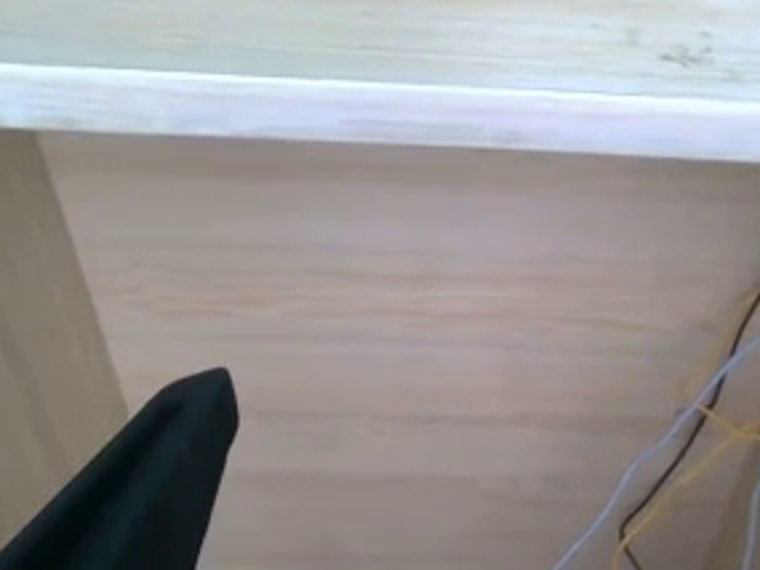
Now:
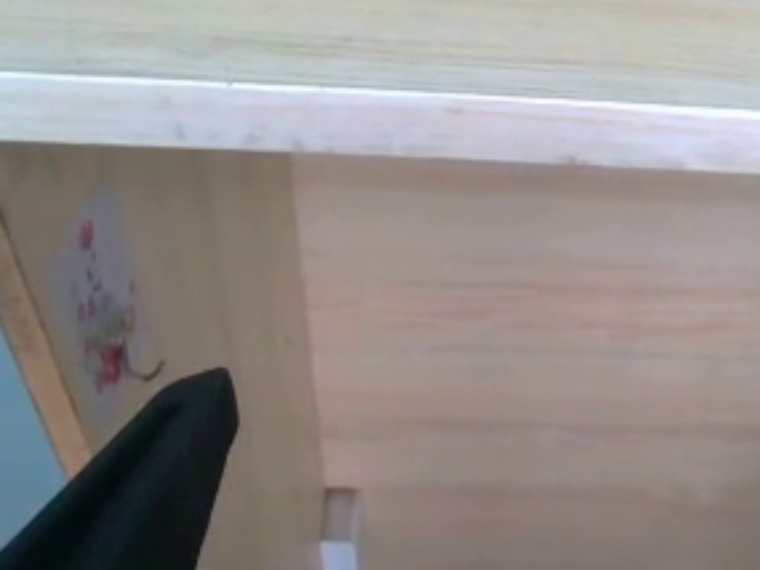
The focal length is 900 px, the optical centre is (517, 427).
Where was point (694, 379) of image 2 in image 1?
[495, 367]
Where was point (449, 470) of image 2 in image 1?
[269, 457]
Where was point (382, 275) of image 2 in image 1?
[157, 260]
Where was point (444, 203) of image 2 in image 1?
[201, 188]
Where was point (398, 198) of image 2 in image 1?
[154, 182]
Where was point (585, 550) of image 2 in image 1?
[425, 540]
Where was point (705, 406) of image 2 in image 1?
[513, 394]
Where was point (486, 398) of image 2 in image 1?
[289, 384]
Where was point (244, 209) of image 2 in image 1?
out of view
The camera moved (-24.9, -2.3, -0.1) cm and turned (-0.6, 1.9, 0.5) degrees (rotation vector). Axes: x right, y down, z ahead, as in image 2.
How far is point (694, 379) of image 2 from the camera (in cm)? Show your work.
In image 1: (495, 367)
Lens distortion: small
Without the rotation = (495, 367) rotated by (0.6, -1.9, -0.5) degrees = (465, 358)
Disparity in x = 465 - 694 = -229 px
Pixels from centre = 465 - 517 = -52 px
Depth = (focal length · move right - pixels from centre · move ahead) / disparity = (900 · (-24.9) - (-52) · (-0.1)) / (-229) = (-22410 - 5.2) / (-229) = -22415.2 / (-229) = 97.9 cm
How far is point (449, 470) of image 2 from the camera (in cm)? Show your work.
In image 1: (269, 457)
Lens distortion: small
Without the rotation = (269, 457) rotated by (0.6, -1.9, -0.5) degrees = (237, 450)
Disparity in x = 237 - 449 = -212 px
Pixels from centre = 237 - 517 = -280 px
Depth = (focal length · move right - pixels from centre · move ahead) / disparity = (900 · (-24.9) - (-280) · (-0.1)) / (-212) = (-22410 - 28) / (-212) = -22438 / (-212) = 105.8 cm
